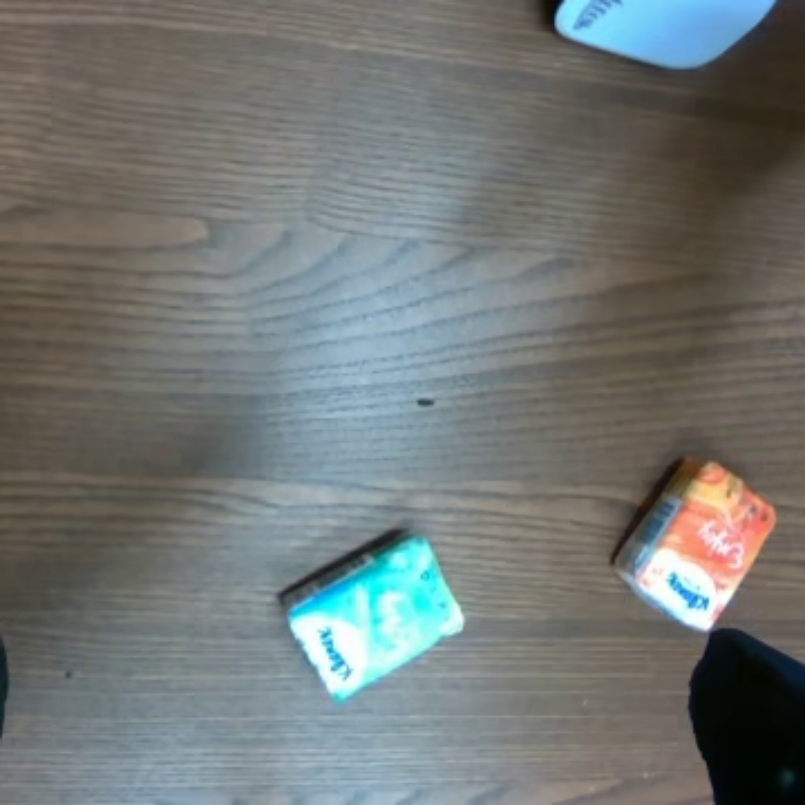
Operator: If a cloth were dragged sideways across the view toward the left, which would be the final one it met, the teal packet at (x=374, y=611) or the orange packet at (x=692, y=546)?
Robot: the teal packet
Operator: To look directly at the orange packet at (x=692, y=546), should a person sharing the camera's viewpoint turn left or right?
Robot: right
